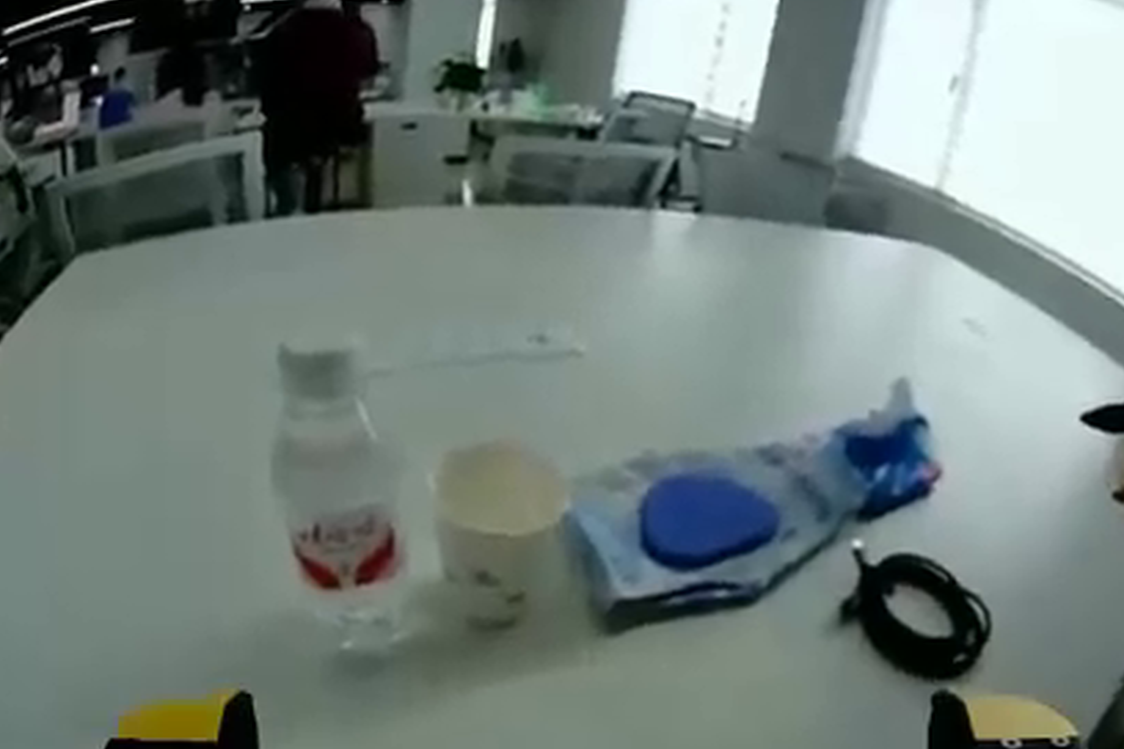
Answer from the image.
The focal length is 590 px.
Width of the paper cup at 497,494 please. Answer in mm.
66 mm.
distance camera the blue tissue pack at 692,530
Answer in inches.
14.6 in.
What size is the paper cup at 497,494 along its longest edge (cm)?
10.3 cm.
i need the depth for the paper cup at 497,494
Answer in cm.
29.7 cm.
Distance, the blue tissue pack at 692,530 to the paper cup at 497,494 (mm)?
136 mm.
